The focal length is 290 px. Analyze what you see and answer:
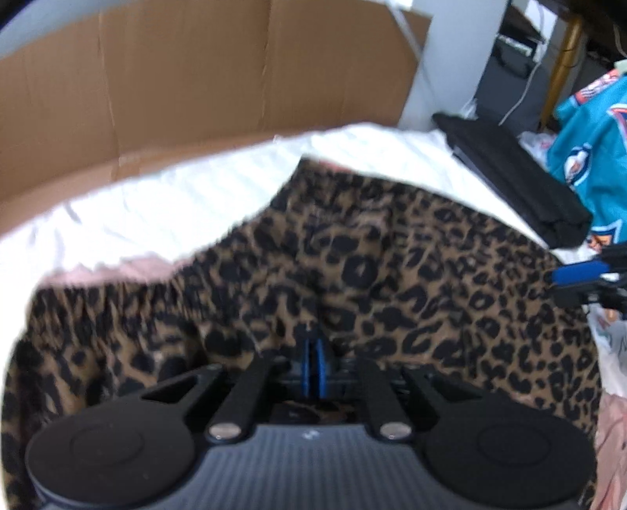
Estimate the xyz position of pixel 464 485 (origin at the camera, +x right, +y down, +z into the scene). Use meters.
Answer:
(0.027, 0.038, 0.036)

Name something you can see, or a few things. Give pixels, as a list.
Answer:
- teal printed garment [588,129]

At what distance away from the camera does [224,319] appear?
167 mm

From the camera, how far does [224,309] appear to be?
17.0cm

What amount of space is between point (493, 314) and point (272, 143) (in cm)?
30.4

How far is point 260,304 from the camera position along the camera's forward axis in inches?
6.87

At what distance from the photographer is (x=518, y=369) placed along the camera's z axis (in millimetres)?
188

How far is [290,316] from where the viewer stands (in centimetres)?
17.4

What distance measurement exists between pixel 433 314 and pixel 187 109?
0.37 meters

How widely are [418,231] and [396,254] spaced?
45 mm

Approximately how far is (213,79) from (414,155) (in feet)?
0.91

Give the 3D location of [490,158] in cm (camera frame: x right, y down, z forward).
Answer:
(26.2, -17.2, 34.1)

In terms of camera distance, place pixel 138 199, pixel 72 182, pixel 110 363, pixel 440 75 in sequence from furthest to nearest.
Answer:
pixel 440 75 > pixel 72 182 > pixel 138 199 > pixel 110 363

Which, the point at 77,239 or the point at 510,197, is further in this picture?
the point at 510,197

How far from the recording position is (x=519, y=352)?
19.7 cm

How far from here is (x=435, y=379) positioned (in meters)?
0.08

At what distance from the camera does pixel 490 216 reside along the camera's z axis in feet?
0.89

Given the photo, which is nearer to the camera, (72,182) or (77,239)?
(77,239)
